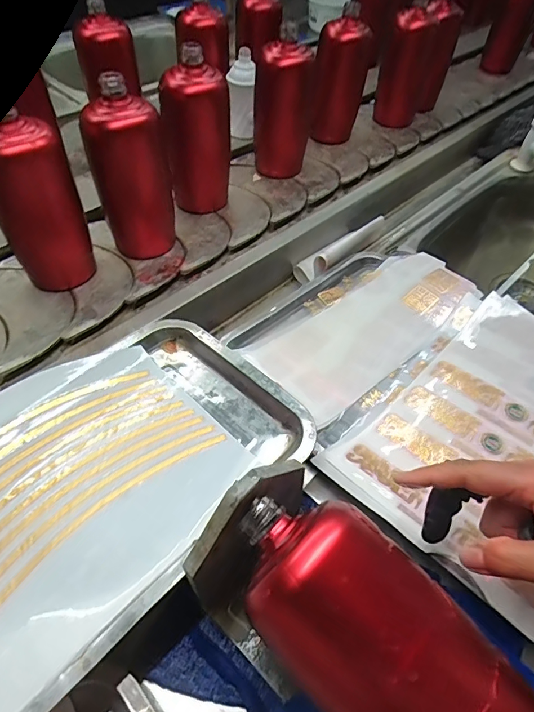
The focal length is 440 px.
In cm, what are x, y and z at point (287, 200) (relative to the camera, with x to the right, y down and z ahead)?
(3.0, -22.5, 64.0)

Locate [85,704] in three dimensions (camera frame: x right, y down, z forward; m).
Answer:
(-0.112, 0.216, 0.275)

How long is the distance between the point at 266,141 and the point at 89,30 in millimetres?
296

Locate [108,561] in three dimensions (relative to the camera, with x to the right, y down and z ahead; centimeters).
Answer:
(-10.6, 13.8, 29.7)

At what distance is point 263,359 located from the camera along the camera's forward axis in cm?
45.4

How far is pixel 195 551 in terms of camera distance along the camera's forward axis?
25.4 centimetres

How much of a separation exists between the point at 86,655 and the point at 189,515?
0.319 ft

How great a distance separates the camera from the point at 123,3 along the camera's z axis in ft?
4.409

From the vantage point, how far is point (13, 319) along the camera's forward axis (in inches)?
18.93

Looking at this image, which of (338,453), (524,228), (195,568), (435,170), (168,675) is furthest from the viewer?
(435,170)

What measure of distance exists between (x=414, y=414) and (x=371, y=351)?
0.090 m

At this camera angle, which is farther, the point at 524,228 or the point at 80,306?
the point at 524,228

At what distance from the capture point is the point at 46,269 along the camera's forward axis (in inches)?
19.77

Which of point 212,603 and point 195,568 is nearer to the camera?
point 195,568

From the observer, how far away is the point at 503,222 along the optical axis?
2.893 ft

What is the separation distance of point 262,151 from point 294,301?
0.312 m

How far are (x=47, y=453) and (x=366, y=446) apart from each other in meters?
0.267

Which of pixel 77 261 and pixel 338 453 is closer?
pixel 338 453

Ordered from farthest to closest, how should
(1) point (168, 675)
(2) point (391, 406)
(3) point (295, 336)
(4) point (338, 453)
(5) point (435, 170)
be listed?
(5) point (435, 170), (3) point (295, 336), (2) point (391, 406), (4) point (338, 453), (1) point (168, 675)

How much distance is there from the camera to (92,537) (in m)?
0.310

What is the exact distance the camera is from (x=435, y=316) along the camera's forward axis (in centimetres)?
52.0

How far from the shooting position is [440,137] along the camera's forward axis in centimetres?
82.2

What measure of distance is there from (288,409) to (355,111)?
65.2 cm
